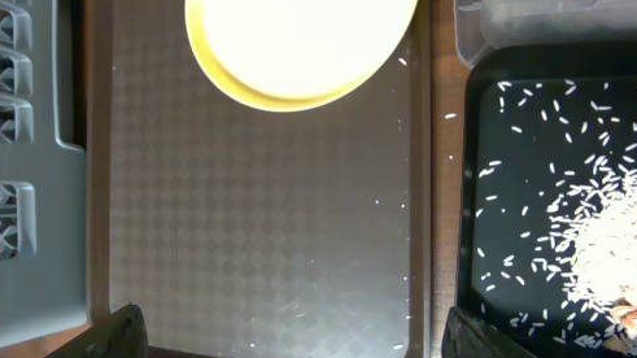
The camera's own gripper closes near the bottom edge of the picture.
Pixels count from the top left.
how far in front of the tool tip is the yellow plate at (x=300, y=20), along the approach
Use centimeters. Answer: 27.8
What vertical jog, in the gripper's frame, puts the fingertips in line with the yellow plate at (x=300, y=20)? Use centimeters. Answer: 5.5 up
